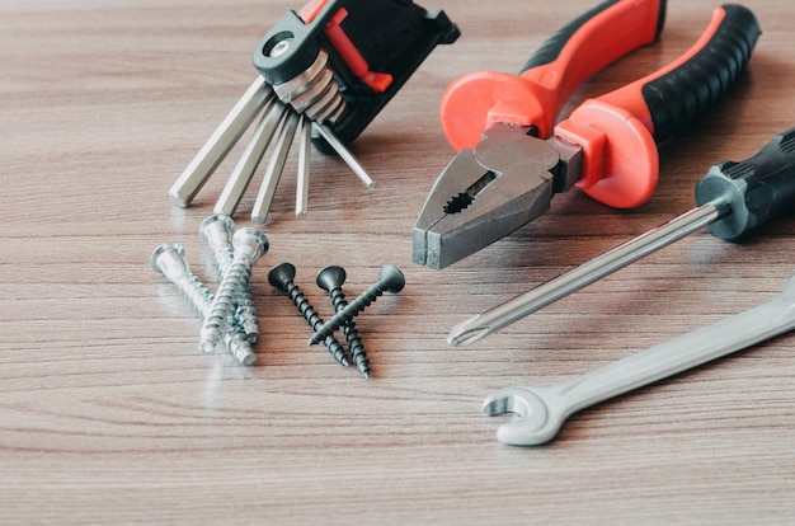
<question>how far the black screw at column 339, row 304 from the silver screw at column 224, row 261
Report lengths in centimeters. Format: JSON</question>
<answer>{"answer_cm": 4}</answer>
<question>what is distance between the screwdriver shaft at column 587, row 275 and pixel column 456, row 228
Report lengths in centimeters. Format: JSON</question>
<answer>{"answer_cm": 4}</answer>
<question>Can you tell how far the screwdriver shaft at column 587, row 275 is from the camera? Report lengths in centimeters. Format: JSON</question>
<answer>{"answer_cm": 48}</answer>
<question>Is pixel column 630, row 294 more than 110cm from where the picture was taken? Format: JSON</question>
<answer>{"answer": false}</answer>
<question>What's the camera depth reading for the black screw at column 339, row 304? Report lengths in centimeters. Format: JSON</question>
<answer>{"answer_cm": 49}</answer>
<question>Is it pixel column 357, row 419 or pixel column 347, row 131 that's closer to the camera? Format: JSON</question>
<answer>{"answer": "pixel column 357, row 419"}</answer>
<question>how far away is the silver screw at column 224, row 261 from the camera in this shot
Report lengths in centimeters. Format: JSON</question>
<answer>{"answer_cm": 51}</answer>
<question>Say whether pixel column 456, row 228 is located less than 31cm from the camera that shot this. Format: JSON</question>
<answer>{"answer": false}</answer>
